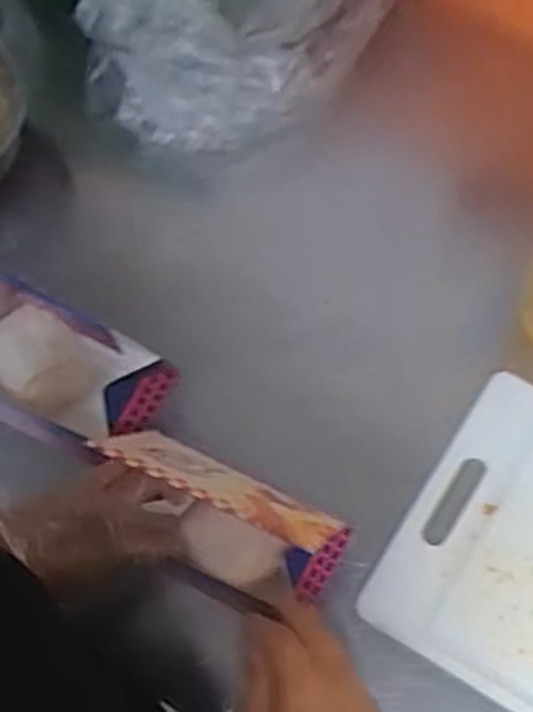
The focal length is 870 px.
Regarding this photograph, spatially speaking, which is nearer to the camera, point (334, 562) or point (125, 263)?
point (334, 562)

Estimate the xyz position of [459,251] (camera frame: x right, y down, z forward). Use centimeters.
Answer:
(19.2, -10.0, 87.9)

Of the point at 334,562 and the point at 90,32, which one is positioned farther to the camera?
the point at 90,32

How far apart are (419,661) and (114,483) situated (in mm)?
271

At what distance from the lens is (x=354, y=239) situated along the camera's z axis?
87.2cm

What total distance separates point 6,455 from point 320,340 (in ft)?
0.93

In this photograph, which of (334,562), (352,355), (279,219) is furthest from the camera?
(279,219)

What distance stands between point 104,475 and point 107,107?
1.159ft

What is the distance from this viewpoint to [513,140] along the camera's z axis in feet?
2.91

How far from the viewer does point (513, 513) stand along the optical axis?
67.6 cm

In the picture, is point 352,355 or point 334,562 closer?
point 334,562

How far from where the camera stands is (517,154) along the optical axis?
0.90 metres

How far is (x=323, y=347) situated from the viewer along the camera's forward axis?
75.4cm

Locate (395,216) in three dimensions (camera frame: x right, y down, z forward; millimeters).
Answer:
(131, -134, 899)

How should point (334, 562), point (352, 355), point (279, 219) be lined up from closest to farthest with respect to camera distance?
point (334, 562)
point (352, 355)
point (279, 219)

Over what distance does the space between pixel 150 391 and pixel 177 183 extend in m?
0.26

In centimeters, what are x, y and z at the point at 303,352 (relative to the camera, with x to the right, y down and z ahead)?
(3.3, -0.1, 75.9)

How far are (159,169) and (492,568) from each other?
50.3 cm

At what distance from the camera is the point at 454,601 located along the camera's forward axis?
2.156 ft

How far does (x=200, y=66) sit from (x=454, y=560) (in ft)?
1.49

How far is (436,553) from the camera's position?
671 millimetres

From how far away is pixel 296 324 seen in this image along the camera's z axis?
0.76m

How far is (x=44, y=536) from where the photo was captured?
595mm
